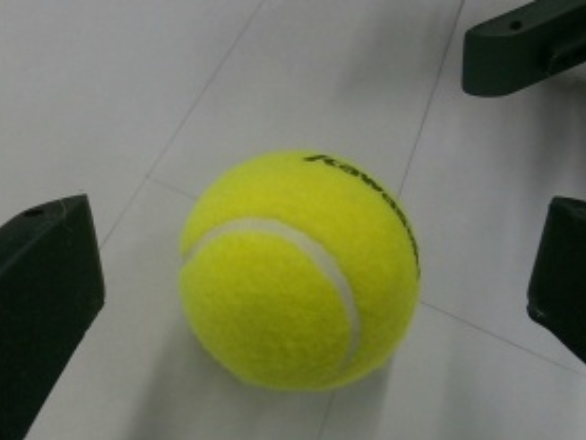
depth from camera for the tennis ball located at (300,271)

4.0 in

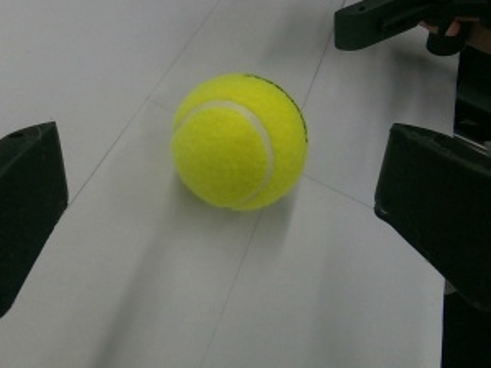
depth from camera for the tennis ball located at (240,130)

5.8 in

